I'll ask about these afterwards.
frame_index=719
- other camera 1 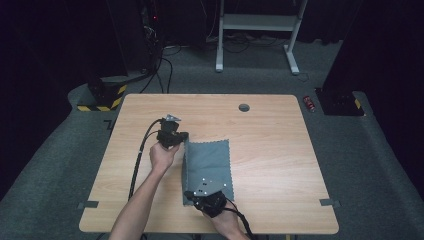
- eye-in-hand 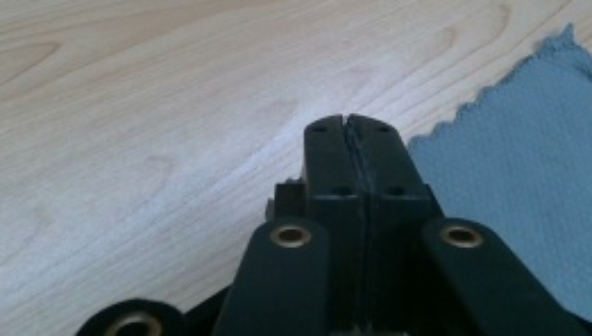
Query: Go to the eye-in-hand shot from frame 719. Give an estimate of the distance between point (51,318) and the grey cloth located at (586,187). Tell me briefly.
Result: About 19.3 cm, straight-line.
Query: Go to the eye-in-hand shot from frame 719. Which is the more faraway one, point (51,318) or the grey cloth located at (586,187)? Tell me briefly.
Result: The grey cloth located at (586,187) is farther.
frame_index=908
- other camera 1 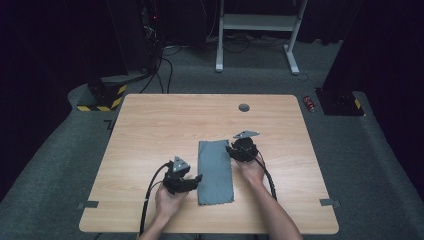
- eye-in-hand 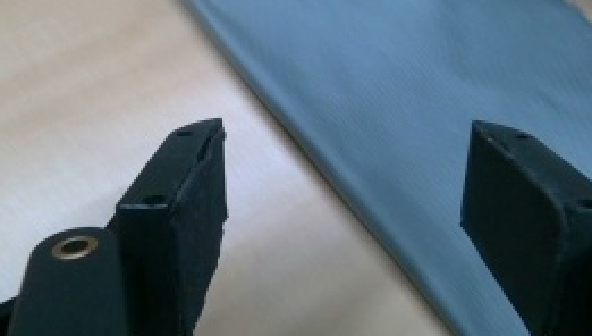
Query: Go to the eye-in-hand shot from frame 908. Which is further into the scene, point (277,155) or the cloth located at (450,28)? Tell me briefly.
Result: Probably the cloth located at (450,28).
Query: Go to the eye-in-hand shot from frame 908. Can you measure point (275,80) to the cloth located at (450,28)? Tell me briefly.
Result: About 6.5 cm.
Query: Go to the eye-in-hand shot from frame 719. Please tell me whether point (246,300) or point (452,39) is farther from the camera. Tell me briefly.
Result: Point (452,39) is further away.
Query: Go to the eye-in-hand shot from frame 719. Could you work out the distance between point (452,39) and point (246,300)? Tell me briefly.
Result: Around 18.1 cm, point to point.
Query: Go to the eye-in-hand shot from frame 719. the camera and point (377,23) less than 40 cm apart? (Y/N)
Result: Y
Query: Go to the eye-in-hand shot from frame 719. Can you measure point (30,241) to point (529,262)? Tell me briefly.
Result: Straight line: 16.6 cm.
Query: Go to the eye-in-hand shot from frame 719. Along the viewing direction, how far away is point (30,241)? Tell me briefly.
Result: 15.5 cm from the camera.
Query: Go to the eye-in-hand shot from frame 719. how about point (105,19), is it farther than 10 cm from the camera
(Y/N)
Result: Y
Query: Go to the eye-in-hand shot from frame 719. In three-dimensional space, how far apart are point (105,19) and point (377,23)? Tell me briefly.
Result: Just about 11.2 cm.
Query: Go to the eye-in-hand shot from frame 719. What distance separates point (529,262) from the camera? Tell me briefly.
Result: That's 17.5 cm.
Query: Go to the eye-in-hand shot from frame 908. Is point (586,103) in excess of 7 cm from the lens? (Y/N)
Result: Y
